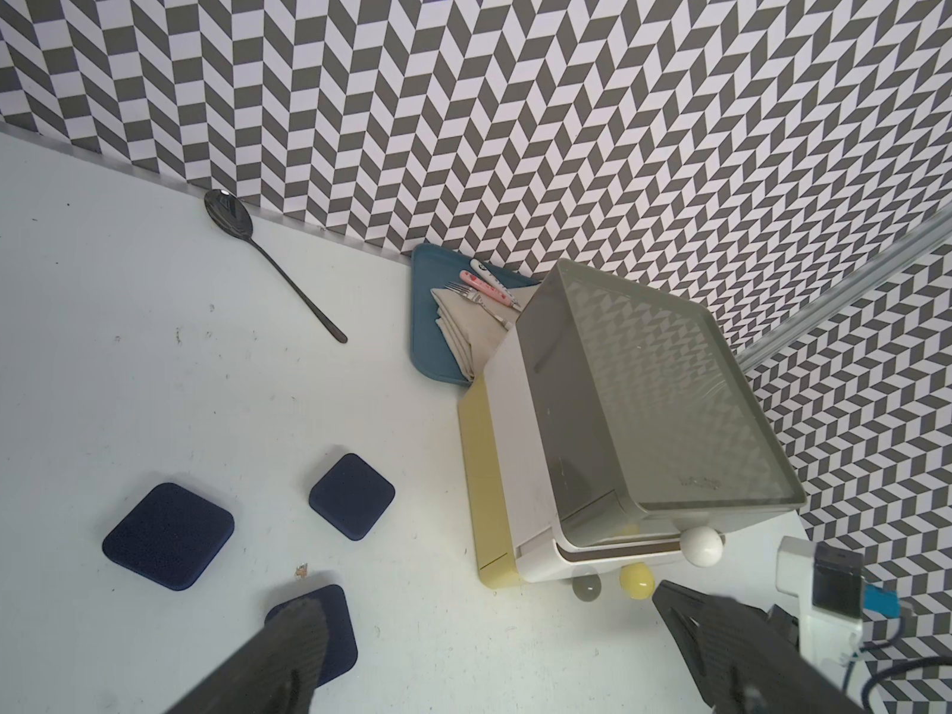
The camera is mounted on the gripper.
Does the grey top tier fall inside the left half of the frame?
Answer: no
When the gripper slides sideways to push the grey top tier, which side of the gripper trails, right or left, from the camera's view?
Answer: left
